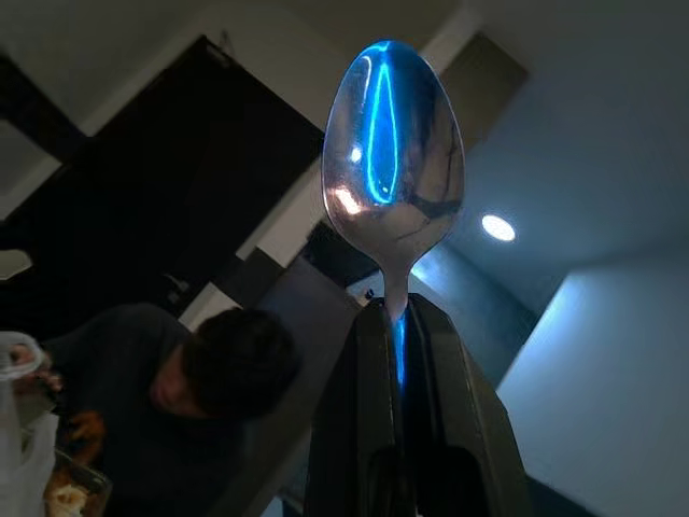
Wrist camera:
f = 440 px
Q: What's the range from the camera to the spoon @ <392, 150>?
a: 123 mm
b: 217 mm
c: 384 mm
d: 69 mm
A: a
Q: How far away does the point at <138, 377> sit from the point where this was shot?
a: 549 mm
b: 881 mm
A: b
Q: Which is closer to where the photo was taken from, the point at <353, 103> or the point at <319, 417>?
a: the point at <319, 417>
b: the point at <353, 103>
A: a
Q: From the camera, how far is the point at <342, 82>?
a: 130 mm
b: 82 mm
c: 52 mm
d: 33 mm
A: a
